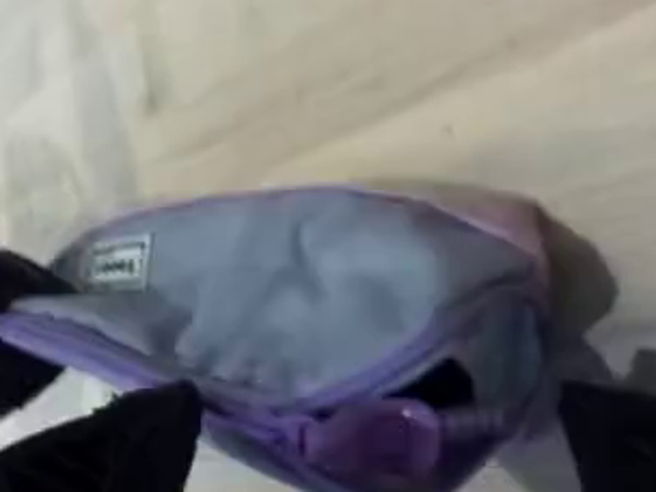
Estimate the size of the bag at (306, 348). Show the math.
True span: about 17.4 cm
Opposite edges: (22, 348), (547, 348)
Span in the image = 547 - 22 = 525 px
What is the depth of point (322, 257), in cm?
22.9
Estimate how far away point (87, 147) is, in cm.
39.6
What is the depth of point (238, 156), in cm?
32.5
